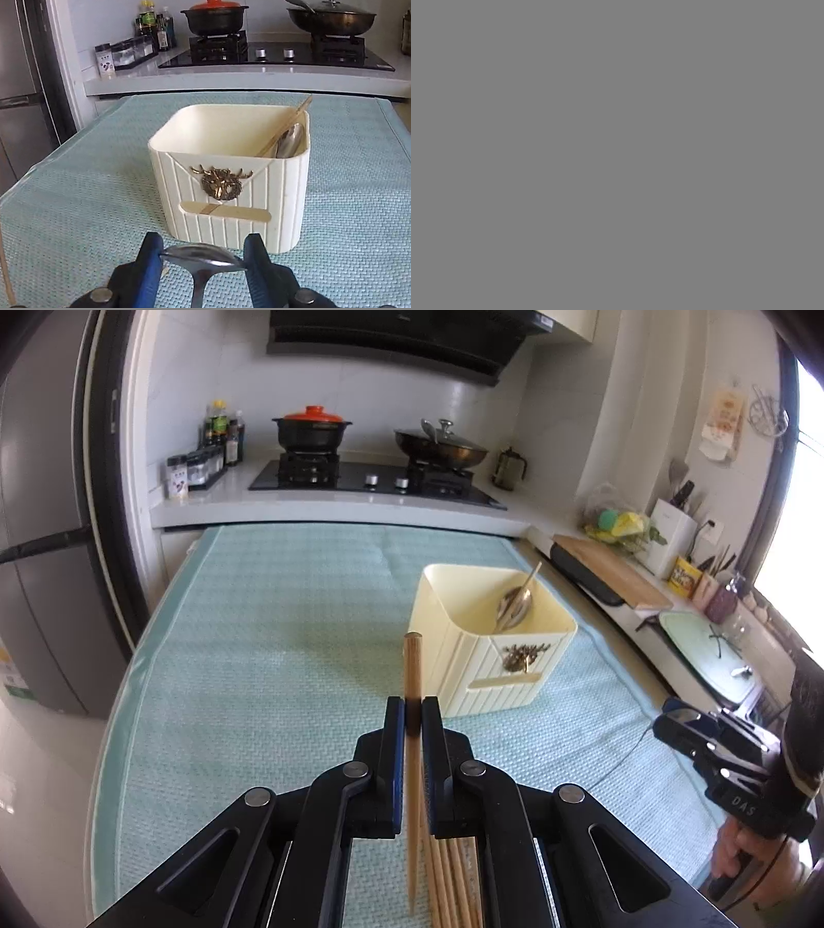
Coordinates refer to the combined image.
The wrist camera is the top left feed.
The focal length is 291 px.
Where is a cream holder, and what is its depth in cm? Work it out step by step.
Position in the image: (234, 175)
Edge pixels: (153, 169), (306, 182)
Apparent span = sqrt((306 - 153)**2 + (182 - 169)**2) = 154 px
Physical span ~ 15.1 cm
Distance = focal length * physical span / apparent span = 291 * 15.1 / 154 = 28.5 cm
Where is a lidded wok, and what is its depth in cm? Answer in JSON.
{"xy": [331, 18], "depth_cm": 74.7}
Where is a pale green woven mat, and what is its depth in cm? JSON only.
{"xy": [372, 215], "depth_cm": 33.0}
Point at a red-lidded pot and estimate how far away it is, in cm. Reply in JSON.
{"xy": [213, 18], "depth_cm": 91.4}
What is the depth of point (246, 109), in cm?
35.8
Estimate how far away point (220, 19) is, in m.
0.917
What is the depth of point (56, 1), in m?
0.721
